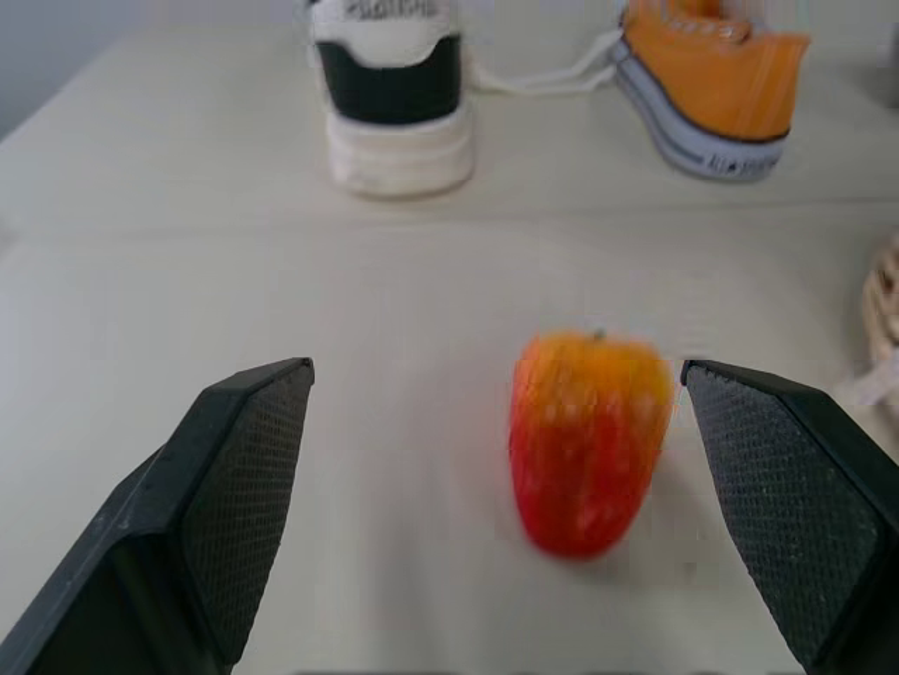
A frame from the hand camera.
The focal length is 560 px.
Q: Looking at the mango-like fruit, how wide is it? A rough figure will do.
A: 0.04 m
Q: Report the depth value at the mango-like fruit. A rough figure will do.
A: 0.15 m
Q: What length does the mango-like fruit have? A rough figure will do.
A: 0.07 m
